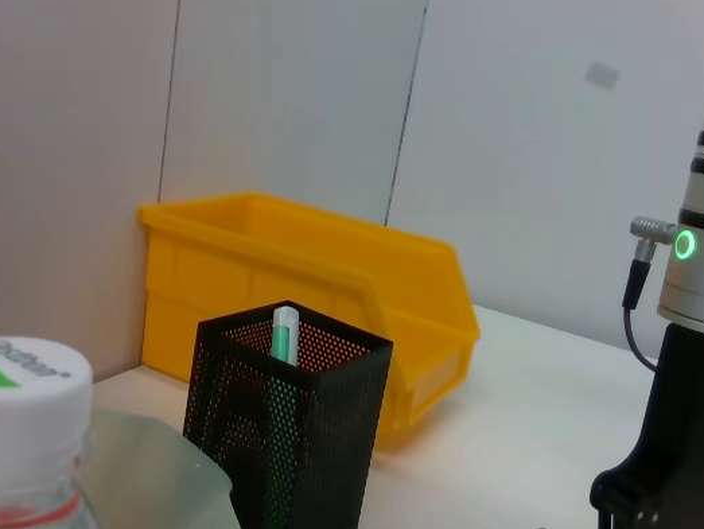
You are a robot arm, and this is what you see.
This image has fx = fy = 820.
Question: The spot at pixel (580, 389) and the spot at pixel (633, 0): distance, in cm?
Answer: 38.7

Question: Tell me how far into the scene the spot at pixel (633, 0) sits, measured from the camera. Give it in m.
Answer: 0.806

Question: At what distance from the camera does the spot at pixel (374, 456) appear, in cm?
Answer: 52.6

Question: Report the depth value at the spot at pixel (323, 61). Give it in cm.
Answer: 72.8

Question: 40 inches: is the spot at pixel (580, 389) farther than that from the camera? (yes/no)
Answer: no

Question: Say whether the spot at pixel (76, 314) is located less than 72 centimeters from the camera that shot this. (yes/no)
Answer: yes

